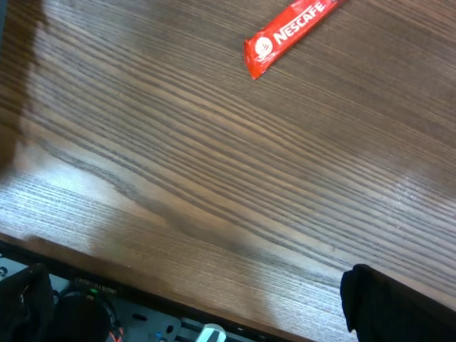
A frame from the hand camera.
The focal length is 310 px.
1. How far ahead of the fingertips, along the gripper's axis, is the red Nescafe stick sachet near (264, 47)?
About 0.219m.
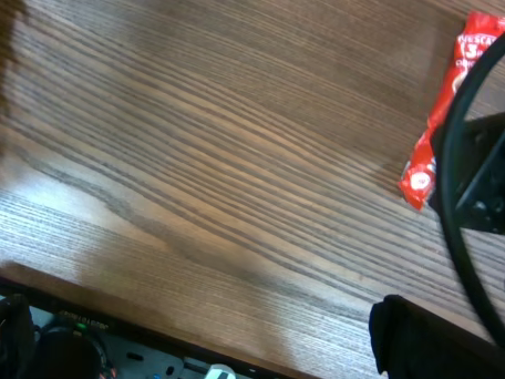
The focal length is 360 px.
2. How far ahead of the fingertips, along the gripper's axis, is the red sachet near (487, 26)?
About 0.224m.
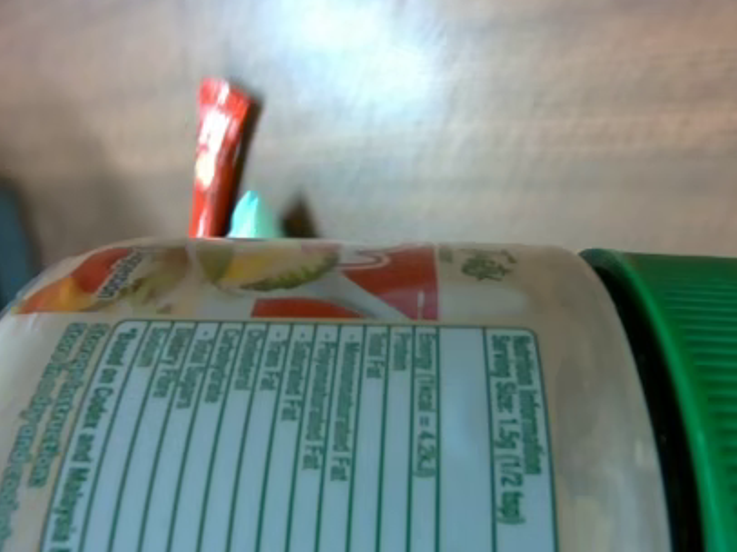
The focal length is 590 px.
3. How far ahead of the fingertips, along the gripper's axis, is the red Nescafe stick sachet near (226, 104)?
About 0.263m.
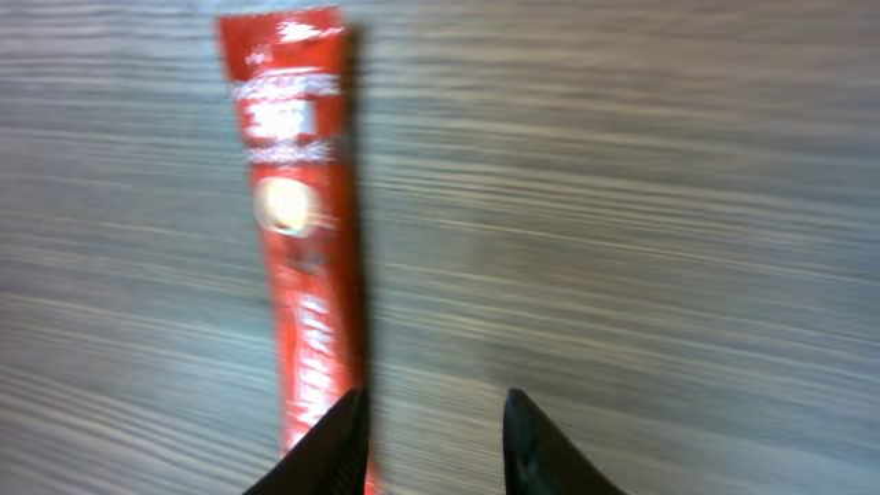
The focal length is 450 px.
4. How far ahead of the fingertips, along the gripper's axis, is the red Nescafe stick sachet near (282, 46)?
About 0.056m.
